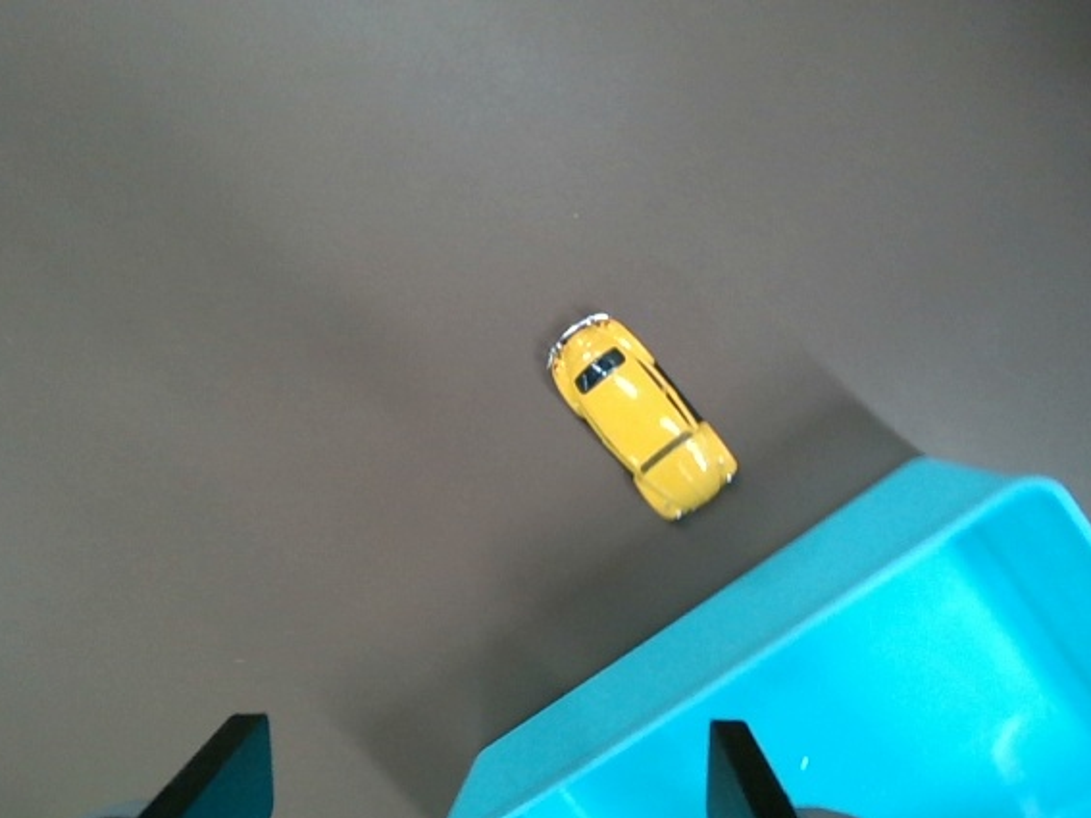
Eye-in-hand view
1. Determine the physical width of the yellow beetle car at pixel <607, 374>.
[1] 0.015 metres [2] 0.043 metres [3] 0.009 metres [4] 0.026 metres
2
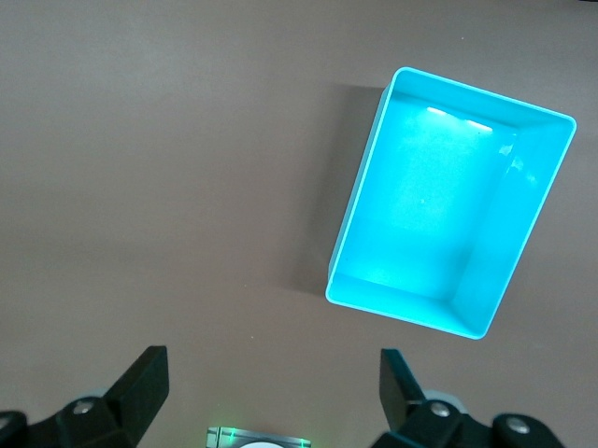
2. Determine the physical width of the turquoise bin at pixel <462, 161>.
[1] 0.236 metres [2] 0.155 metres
1
